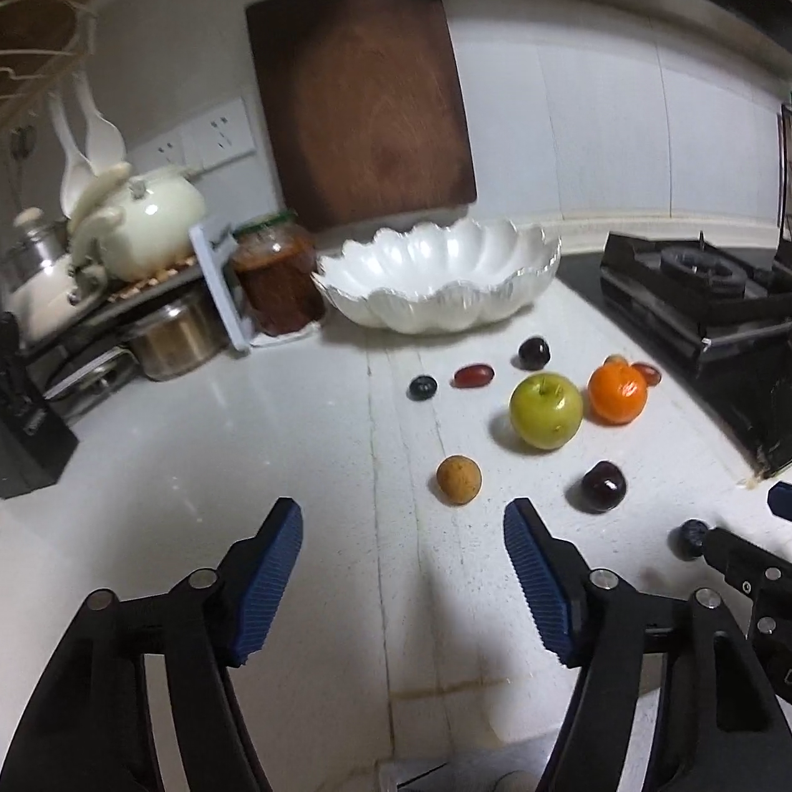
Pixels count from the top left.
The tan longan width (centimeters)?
2.7
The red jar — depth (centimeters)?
40.9
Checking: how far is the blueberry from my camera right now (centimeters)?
15.3
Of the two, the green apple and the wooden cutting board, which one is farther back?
wooden cutting board
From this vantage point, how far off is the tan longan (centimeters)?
21.3
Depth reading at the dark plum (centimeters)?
18.6
